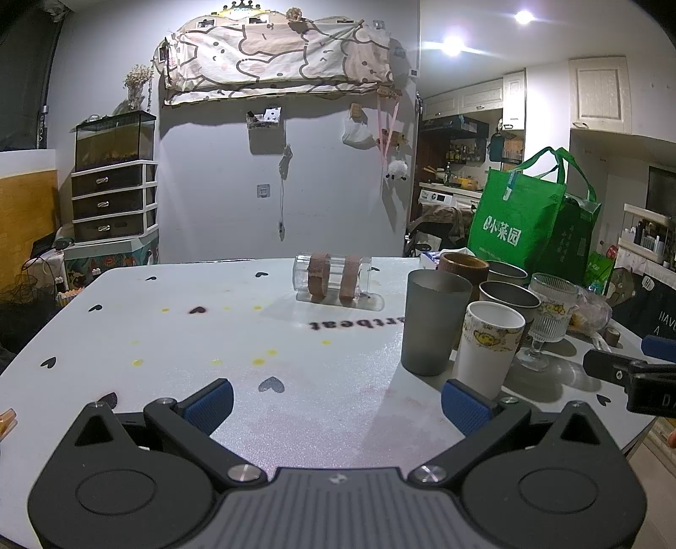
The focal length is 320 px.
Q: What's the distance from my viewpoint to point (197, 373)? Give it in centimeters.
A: 33.5 cm.
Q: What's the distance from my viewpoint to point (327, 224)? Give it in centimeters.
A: 133.5 cm.
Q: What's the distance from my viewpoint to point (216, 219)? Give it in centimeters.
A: 121.9 cm.
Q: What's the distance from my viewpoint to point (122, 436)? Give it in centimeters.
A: 6.4 cm.
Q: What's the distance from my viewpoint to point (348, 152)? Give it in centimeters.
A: 121.9 cm.
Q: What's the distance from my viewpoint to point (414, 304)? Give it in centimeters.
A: 33.2 cm.
